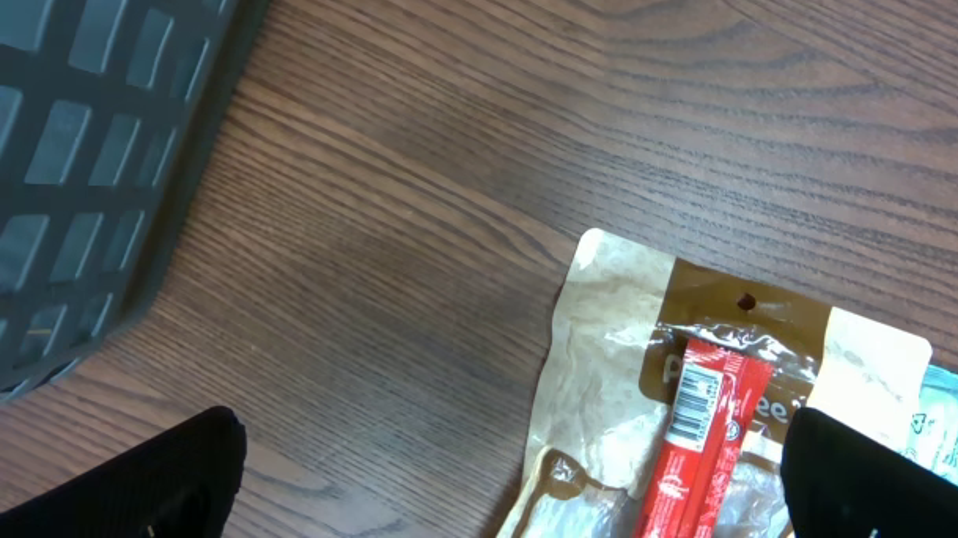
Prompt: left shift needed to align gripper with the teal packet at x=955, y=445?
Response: nope

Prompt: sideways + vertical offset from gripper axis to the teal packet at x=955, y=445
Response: right 192 millimetres and down 95 millimetres

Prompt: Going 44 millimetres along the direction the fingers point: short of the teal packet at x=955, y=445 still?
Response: yep

